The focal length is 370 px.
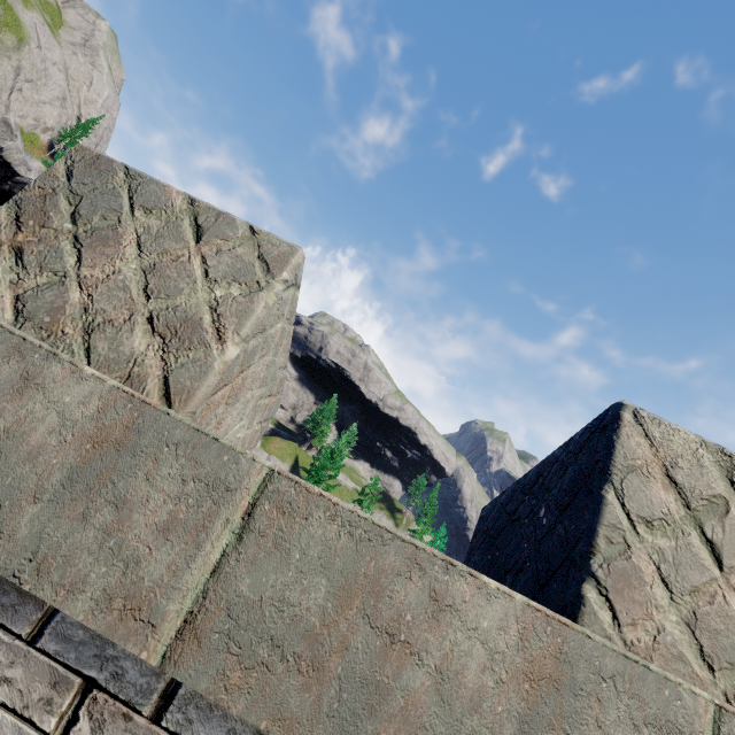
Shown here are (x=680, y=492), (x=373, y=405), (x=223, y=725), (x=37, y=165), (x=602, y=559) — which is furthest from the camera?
(x=373, y=405)

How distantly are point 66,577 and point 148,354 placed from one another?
2.79 ft

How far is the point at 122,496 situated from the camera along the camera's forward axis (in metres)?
1.01

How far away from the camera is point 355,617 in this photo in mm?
962

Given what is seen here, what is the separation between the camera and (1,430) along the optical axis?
1.04 meters

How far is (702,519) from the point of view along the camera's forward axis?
4.96 feet

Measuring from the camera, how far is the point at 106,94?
6244 centimetres

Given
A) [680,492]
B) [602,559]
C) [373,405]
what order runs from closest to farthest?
[602,559]
[680,492]
[373,405]

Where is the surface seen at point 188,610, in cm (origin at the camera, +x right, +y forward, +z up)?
(-45, 93, -62)

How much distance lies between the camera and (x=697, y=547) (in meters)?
1.47

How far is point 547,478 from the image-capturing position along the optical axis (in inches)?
77.0

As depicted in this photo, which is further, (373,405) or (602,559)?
(373,405)

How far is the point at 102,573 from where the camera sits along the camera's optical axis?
3.09 ft

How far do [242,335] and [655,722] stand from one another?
5.91 ft

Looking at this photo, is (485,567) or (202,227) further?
(485,567)

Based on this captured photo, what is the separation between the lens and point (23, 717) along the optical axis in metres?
0.88

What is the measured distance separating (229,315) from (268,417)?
110 cm

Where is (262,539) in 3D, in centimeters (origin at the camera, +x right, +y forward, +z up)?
(-29, 101, -47)

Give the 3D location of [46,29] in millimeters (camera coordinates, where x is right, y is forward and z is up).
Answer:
(-47056, 53875, 49582)

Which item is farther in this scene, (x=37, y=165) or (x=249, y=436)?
(x=37, y=165)

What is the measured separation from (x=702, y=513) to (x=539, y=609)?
1.04 metres

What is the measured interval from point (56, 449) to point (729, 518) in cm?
246

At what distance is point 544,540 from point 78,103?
8516 centimetres
